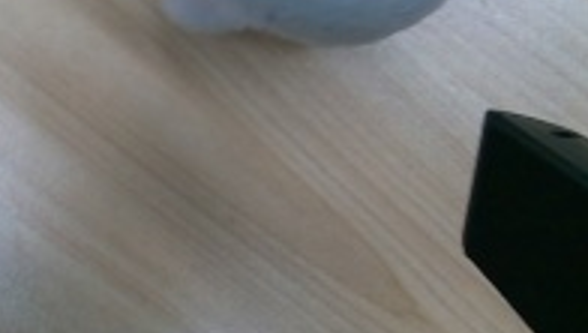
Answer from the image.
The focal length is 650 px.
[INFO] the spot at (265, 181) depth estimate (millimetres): 160
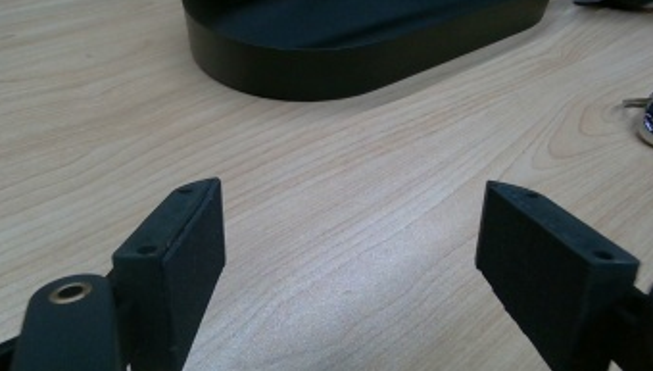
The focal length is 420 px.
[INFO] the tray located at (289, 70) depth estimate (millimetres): 218
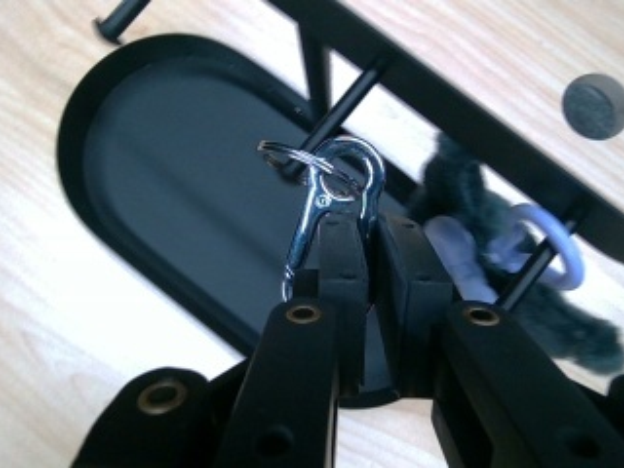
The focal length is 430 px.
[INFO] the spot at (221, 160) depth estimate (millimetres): 305
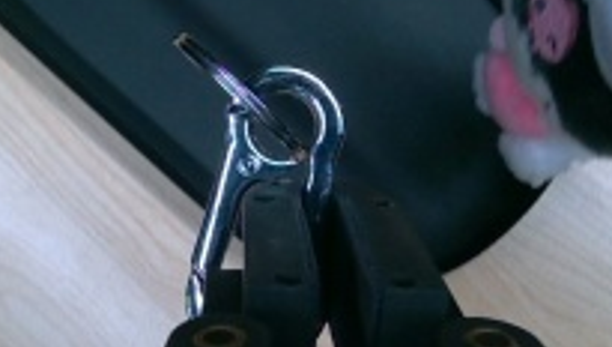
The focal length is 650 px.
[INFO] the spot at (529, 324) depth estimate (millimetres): 273
